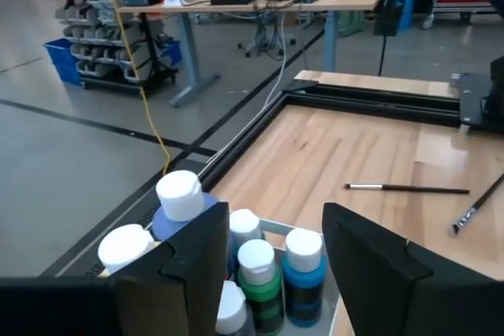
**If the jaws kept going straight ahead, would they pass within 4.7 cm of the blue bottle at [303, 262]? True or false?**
False.

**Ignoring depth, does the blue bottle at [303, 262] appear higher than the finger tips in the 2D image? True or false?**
False.

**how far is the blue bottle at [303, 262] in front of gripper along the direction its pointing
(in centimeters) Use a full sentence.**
Only counting the approach direction, the blue bottle at [303, 262] is forward of the fingertip plane by 9.2 cm.

